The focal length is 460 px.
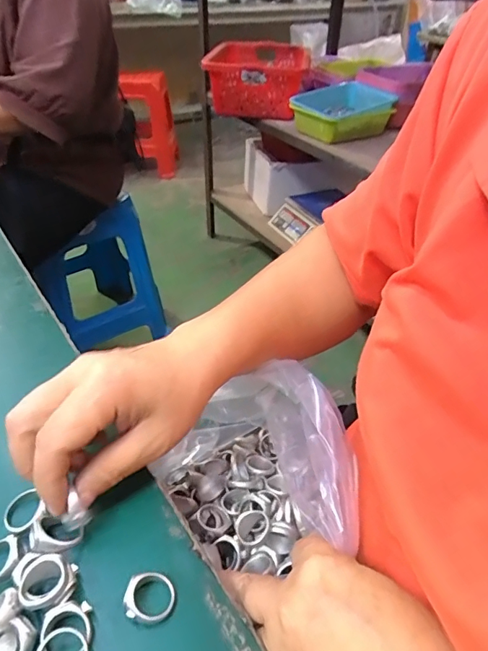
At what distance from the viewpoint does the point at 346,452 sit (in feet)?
0.886

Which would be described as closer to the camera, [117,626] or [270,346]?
[117,626]

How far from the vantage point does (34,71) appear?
0.761 meters

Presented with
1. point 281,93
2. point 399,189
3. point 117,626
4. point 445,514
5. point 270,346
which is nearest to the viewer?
point 445,514

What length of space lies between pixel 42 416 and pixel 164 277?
1.627 meters

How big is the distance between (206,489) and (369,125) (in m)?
1.129

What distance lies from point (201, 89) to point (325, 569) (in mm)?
2745

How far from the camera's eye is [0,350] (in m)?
0.371

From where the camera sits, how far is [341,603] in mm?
190

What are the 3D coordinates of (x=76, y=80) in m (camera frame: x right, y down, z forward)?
(-0.289, -0.424, 0.789)

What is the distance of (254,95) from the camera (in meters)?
1.262

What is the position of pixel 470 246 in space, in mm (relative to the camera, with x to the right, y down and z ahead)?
(102, -36, 206)

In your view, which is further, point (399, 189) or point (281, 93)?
point (281, 93)

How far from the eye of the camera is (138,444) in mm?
249

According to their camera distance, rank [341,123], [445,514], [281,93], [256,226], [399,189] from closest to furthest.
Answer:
[445,514]
[399,189]
[341,123]
[281,93]
[256,226]

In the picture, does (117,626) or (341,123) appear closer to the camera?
(117,626)

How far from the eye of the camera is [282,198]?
1564 mm

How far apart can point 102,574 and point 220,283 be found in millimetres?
1501

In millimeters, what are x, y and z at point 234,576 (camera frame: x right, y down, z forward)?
(-5, 137, 250)

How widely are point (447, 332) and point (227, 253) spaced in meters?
1.766

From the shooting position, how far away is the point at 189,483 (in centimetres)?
34.7

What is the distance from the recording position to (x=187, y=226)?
6.126 feet

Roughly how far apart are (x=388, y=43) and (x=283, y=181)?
0.956 m
